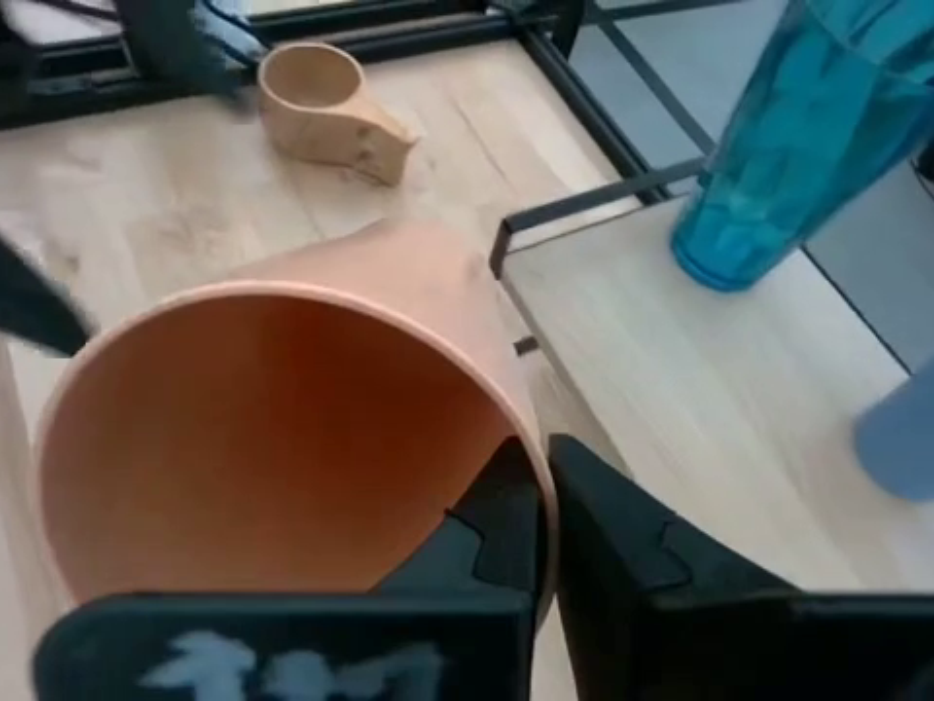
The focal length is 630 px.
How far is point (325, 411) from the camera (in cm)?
17.2
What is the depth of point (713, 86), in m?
2.174
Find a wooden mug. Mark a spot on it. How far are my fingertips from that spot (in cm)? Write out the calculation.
Where the fingertips would meet: pixel (538, 460), depth ≈ 10.9 cm
Wooden mug: pixel (329, 125), depth ≈ 51.9 cm
Ahead = object depth − fingertip depth = 51.9 − 10.9 = 41.0 cm
Right of the fingertips ≈ -13.3 cm
Down from the fingertips ≈ -20.7 cm
Distance = √(ahead² + right² + down²) = √(41.0² + (-13.3)² + (-20.7)²) = 47.8 cm
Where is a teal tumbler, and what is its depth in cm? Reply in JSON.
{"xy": [874, 67], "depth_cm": 24.4}
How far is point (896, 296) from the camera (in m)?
1.849
